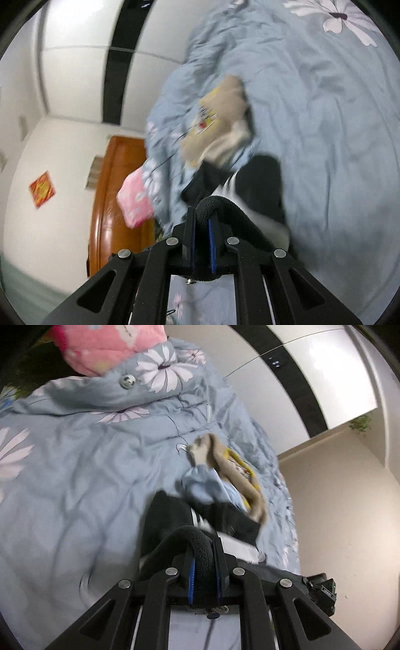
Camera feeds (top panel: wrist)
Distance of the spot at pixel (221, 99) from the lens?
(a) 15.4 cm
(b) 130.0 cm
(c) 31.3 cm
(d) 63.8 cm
(c)
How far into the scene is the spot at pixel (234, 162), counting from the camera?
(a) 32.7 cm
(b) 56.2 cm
(a)
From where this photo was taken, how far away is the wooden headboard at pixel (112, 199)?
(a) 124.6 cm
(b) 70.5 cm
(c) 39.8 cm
(a)
